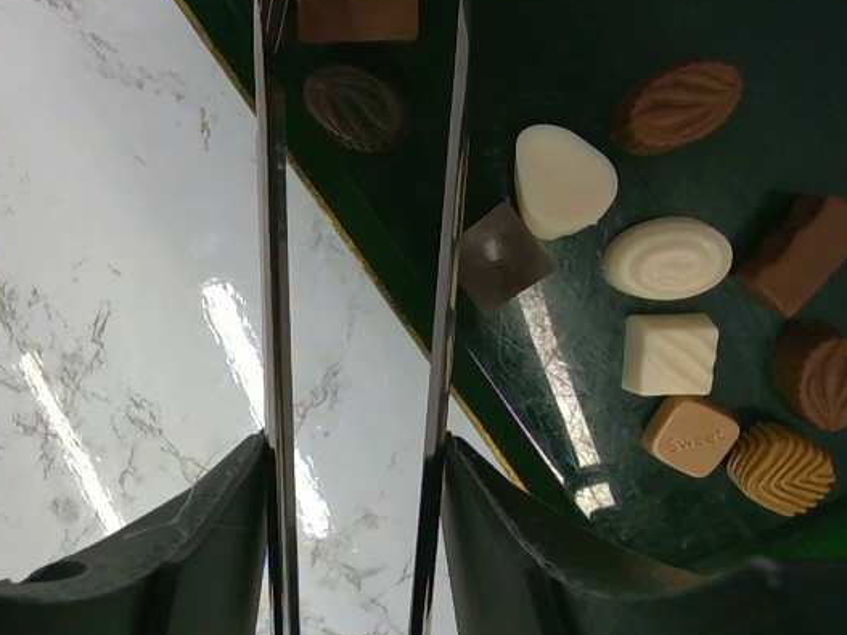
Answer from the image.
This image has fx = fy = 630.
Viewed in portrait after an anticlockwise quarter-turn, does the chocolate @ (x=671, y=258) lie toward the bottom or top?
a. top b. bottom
a
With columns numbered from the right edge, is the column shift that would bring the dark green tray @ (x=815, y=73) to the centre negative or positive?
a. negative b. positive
b
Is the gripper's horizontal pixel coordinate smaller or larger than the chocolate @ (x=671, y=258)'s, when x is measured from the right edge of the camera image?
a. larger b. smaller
a
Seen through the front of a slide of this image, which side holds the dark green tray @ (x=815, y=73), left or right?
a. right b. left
a
